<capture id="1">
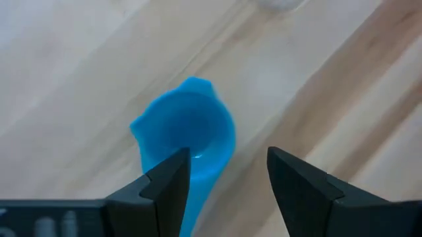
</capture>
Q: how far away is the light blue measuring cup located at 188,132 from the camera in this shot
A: About 146 millimeters.
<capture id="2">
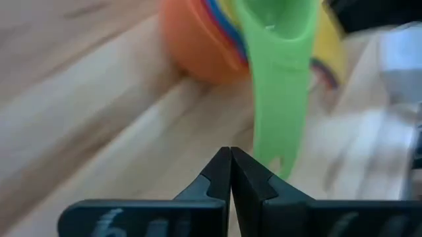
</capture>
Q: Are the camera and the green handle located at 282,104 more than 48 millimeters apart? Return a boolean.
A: True
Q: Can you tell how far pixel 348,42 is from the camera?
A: About 270 millimeters.
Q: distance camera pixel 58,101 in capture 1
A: About 157 millimeters.
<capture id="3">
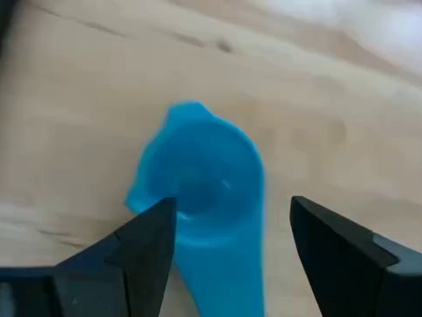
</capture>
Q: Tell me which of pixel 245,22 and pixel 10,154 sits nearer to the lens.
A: Pixel 10,154.
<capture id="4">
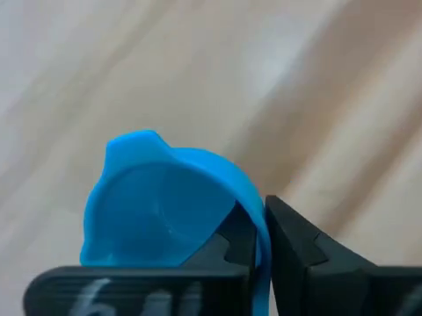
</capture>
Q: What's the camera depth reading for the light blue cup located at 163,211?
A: About 118 millimeters.
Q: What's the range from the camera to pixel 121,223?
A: About 114 millimeters.
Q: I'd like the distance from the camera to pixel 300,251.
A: About 63 millimeters.
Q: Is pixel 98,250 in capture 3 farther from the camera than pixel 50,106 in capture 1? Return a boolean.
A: False
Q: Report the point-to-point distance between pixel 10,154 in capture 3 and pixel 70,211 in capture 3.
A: About 42 millimeters.
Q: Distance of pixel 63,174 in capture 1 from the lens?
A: About 157 millimeters.
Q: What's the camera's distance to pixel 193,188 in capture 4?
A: About 116 millimeters.
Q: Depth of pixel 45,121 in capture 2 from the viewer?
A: About 102 millimeters.
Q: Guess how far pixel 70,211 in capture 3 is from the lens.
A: About 146 millimeters.
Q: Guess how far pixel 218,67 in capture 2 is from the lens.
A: About 125 millimeters.
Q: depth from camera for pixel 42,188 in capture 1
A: About 155 millimeters.
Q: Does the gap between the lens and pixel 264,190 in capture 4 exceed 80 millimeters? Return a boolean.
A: True
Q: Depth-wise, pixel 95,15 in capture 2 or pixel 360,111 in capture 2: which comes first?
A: Pixel 95,15 in capture 2.
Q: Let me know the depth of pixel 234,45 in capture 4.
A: About 142 millimeters.
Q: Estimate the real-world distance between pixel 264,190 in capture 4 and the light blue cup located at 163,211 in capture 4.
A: About 57 millimeters.
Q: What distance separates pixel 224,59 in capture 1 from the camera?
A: About 172 millimeters.
